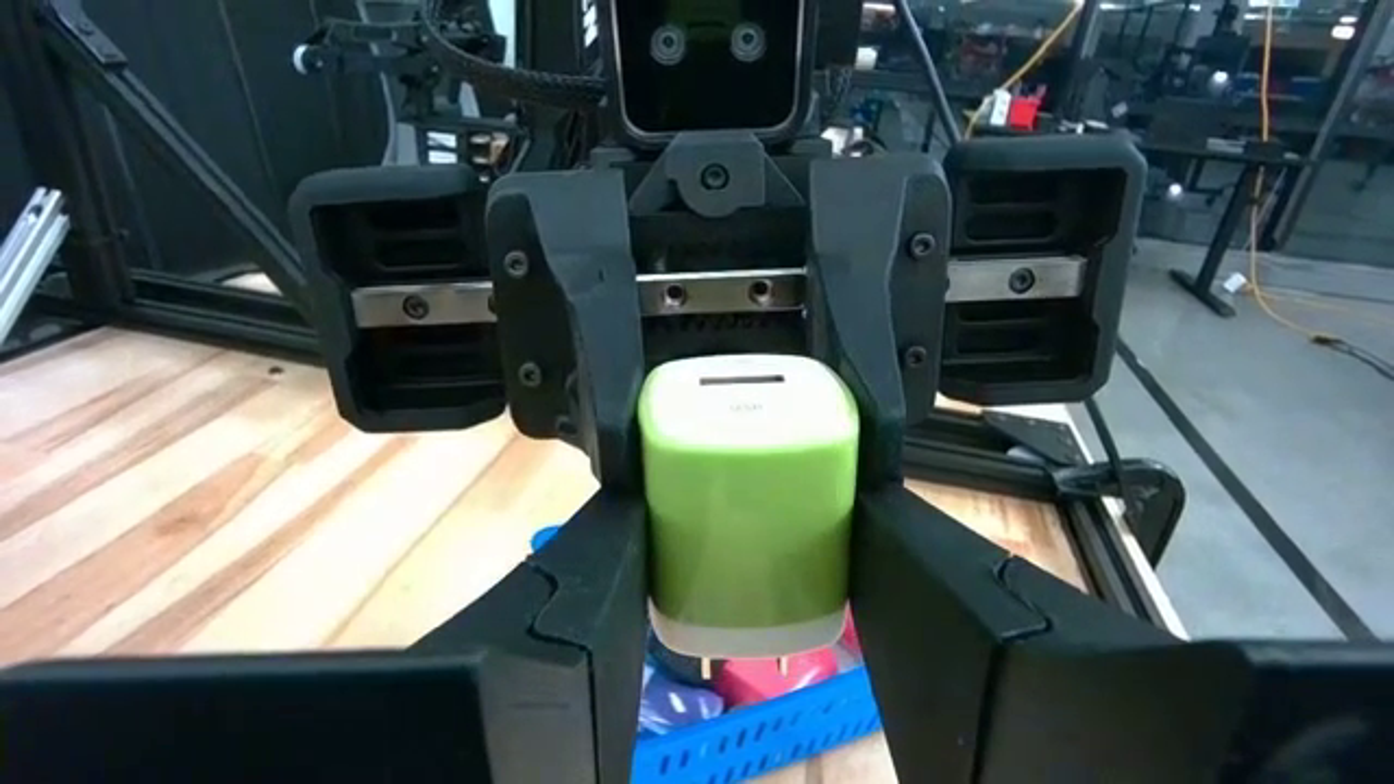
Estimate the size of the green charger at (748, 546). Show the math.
Real size ≈ 4.3 cm
Endpoints: (748, 356), (748, 656)
Size in pixels = 656 − 356 = 300 px
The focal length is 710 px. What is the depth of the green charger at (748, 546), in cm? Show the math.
Depth = focal length × real size / size in pixels = 710 × 4.3 / 300 = 10.2 cm
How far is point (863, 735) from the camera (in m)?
0.302
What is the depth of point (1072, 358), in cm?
15.4
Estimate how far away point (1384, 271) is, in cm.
369.5
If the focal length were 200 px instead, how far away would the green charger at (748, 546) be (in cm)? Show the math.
Depth = focal length × real size / size in pixels = 200 × 4.3 / 300 = 2.9 cm
